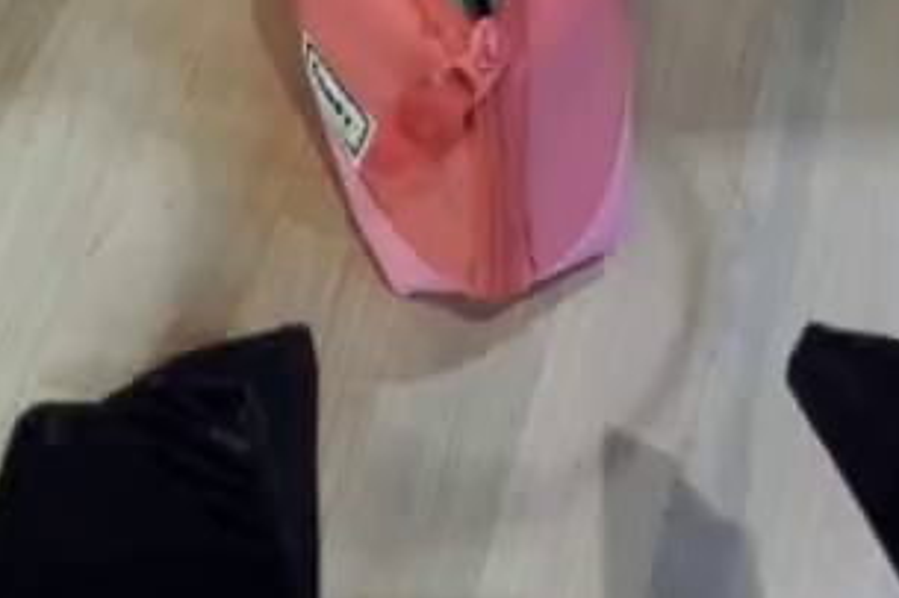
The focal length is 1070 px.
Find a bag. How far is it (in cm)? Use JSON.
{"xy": [476, 104], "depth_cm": 25.4}
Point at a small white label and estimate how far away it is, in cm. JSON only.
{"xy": [352, 122], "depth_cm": 30.1}
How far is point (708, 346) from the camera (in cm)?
32.8
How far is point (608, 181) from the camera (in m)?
0.307
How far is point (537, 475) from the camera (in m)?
0.309
